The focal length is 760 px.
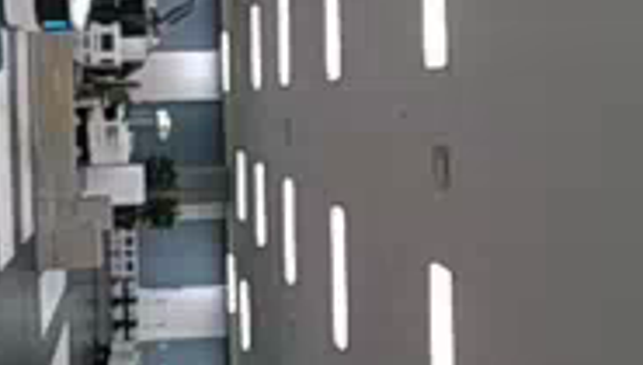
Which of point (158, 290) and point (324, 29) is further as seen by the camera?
point (158, 290)

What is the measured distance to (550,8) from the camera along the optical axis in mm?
3229

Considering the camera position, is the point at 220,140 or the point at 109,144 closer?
the point at 109,144

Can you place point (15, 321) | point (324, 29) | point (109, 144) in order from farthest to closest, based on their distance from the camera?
point (109, 144) > point (324, 29) > point (15, 321)

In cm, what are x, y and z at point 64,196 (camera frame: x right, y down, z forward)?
(-257.0, 14.3, 734.3)

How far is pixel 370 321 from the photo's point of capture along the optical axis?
6125 mm

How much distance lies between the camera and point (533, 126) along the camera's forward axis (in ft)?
11.336

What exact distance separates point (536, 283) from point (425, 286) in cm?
142.0

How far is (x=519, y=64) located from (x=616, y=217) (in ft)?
3.020

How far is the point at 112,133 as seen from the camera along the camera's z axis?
931.7 cm

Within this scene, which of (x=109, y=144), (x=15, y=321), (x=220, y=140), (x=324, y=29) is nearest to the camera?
(x=15, y=321)

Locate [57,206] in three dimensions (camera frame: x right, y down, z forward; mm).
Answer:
(-2485, 233, 6915)

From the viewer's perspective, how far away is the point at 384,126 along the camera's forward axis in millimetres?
5526

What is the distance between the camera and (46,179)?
6.614m

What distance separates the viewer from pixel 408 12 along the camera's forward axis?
15.954 feet

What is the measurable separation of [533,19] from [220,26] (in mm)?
8594

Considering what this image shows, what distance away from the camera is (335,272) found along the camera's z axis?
7002 mm

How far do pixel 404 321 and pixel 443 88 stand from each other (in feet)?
5.691

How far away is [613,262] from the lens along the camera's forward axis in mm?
2953

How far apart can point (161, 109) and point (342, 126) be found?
18.771 ft

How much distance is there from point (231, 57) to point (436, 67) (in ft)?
22.793

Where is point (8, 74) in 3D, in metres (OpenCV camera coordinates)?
(-2.250, -0.768, 5.161)

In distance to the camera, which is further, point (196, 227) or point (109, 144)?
point (196, 227)
